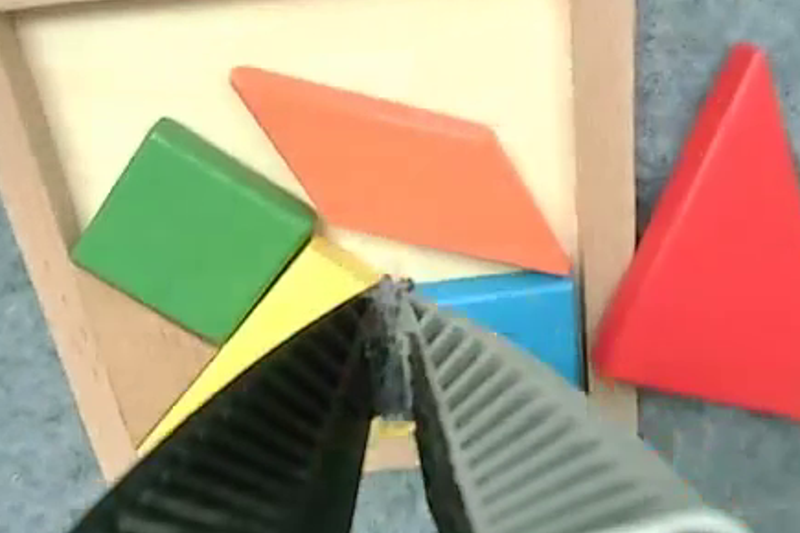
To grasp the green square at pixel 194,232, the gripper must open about three centimetres.
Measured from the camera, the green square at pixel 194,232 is sixteen centimetres away.
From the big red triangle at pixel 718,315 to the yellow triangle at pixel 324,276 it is eight centimetres.
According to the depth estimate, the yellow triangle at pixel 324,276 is sixteen centimetres from the camera.
